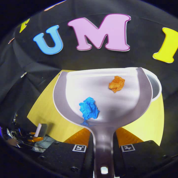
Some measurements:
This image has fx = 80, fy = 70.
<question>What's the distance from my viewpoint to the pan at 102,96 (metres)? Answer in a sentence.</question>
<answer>In this image, the depth of the pan at 102,96 is roughly 0.153 metres.</answer>
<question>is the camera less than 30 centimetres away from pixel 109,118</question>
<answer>Yep</answer>
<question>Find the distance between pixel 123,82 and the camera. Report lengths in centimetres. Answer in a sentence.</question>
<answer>From the viewpoint of this photo, pixel 123,82 is 14.9 centimetres away.</answer>
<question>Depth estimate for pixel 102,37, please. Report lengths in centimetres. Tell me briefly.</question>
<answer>Pixel 102,37 sits 31.0 centimetres from the camera.</answer>
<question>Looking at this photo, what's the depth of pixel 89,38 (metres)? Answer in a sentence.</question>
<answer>The estimated depth of pixel 89,38 from the camera is 0.336 metres.</answer>
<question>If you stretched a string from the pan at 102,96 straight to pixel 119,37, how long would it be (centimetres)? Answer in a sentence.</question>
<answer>The real-world distance between the pan at 102,96 and pixel 119,37 is approximately 34.6 centimetres.</answer>
